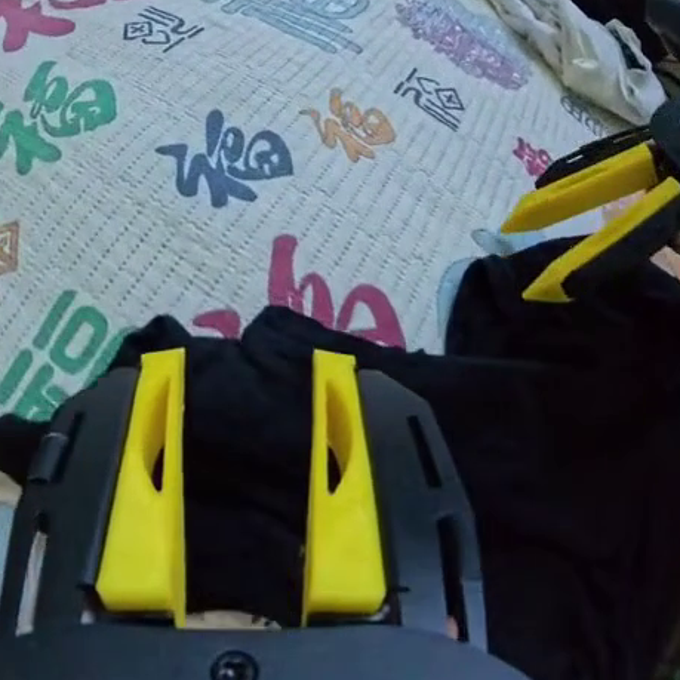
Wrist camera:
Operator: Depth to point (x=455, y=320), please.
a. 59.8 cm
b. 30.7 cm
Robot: b. 30.7 cm
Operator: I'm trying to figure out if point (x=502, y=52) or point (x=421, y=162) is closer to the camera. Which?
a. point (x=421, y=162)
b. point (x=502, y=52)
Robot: a. point (x=421, y=162)
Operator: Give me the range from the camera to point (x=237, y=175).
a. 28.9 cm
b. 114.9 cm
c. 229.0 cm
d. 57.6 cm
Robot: a. 28.9 cm
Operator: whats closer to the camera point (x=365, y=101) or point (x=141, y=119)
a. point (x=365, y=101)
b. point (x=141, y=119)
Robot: b. point (x=141, y=119)
